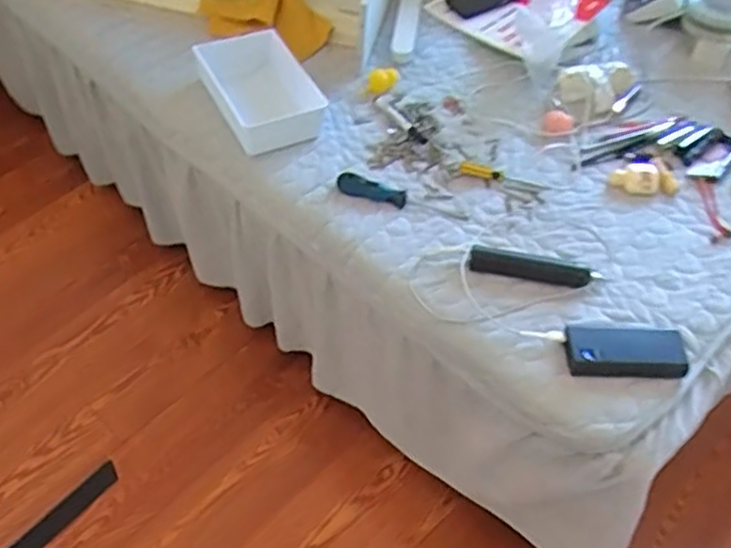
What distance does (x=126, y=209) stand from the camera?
4.969 feet

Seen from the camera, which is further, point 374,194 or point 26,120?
point 26,120

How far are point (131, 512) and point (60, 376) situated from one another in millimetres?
300

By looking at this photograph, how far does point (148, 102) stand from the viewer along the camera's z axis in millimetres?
1159

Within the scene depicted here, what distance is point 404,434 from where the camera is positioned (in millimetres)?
1197

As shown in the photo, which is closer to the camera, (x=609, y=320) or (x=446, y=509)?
(x=609, y=320)

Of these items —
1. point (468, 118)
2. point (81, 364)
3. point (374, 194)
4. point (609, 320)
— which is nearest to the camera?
point (609, 320)

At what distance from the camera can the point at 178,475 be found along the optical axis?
1238 mm

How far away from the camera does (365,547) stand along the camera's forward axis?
1172mm

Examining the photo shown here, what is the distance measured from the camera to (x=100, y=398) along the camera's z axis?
1293 mm

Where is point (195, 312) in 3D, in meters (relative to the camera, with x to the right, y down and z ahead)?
(-0.339, 0.078, 1.407)

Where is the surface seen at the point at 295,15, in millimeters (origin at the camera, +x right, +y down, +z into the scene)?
(-133, -488, 1329)

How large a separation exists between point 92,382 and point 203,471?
0.905 ft

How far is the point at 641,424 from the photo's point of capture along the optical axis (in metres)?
0.829

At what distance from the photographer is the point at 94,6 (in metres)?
1.269

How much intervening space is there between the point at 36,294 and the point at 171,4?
2.099 ft

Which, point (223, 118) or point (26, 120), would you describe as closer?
point (223, 118)

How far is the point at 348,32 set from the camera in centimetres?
129.3

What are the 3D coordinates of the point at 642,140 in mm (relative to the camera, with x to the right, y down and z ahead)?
(449, -217, 1141)

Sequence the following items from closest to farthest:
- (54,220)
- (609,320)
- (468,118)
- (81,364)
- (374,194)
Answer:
(609,320)
(374,194)
(468,118)
(81,364)
(54,220)

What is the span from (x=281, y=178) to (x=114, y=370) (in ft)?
1.786

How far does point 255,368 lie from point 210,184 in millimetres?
387

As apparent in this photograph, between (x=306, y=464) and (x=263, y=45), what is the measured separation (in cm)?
73.0
